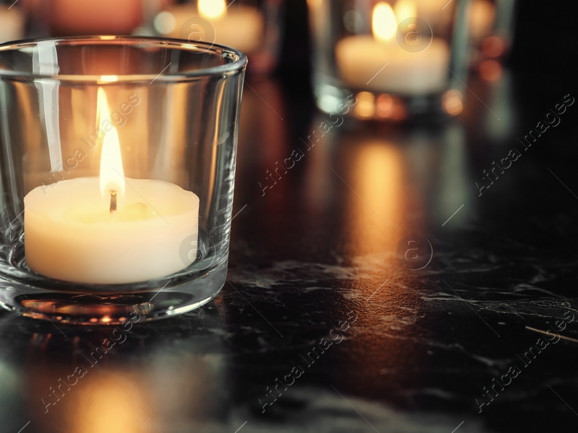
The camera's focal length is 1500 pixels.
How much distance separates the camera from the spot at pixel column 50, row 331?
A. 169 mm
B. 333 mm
B
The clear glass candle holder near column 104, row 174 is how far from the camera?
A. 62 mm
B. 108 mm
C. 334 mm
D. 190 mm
C
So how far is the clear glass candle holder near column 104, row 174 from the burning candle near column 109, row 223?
12 mm
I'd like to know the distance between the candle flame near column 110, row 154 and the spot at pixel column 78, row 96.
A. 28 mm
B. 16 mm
B
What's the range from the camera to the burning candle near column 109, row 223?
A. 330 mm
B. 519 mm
A
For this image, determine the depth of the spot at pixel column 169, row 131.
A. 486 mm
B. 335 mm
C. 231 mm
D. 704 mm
B
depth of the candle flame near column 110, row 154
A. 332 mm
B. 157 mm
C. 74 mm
A
